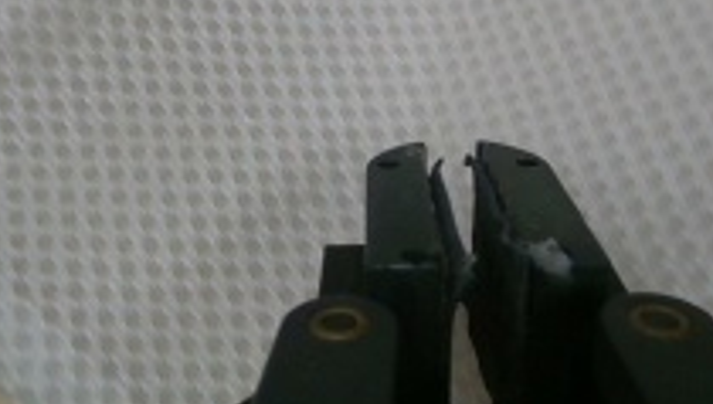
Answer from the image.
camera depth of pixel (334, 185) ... 12.8 cm
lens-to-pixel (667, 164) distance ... 11.9 cm
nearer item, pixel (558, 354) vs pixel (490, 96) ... pixel (558, 354)
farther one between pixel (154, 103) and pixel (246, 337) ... pixel (154, 103)
